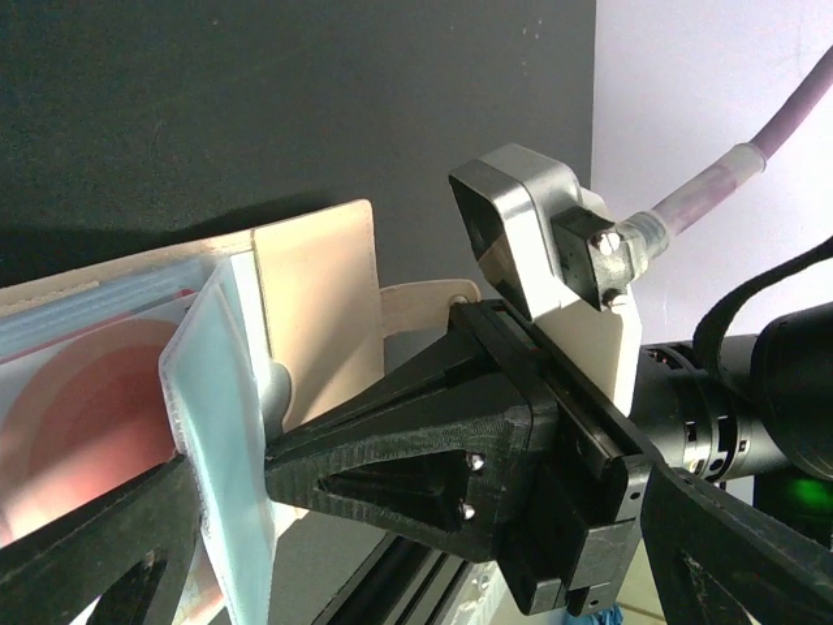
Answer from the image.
Give the horizontal offset in the image from the fingertips to the red-pink card located at [78, 417]. Tell me briefly. Maybe 7 cm to the left.
In this picture, how far from the camera is the red-pink card located at [78, 417]? Tell me briefly. Looks like 11 cm.
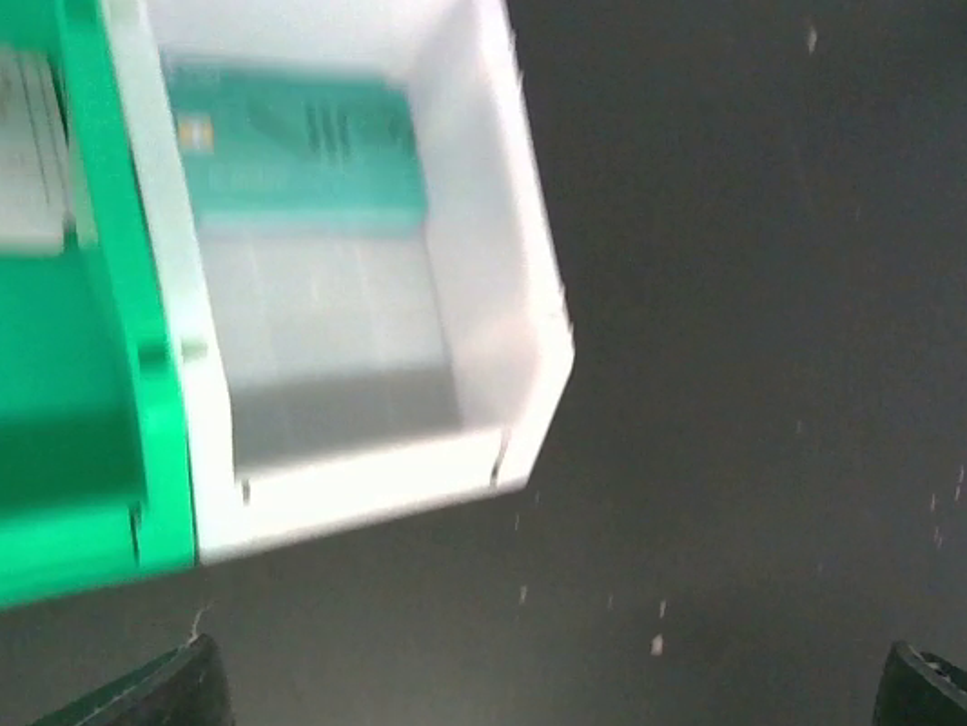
Give the horizontal offset in the image from the fingertips to the green bin located at [60, 525]. Tell me briefly. Maybe 13 cm to the left.
In this picture, how far from the camera is the green bin located at [60, 525]? Tell me briefly. Looks like 19 cm.
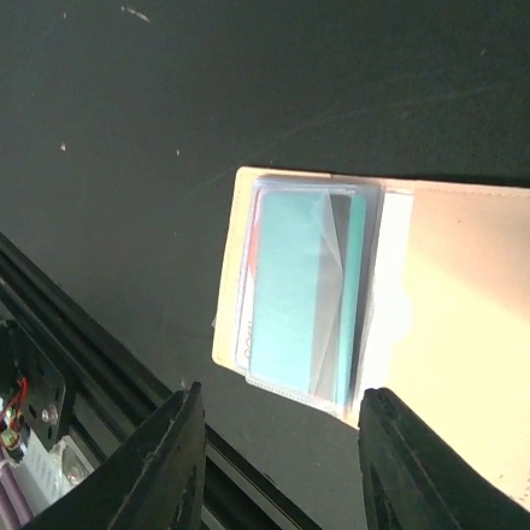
Give the horizontal offset in the image from the fingertips to the black rail located at [69, 355]. Tell me briefly. Maybe 16 cm to the left.
In this picture, how far from the camera is the black rail located at [69, 355]? Tell me briefly. Looks like 37 cm.
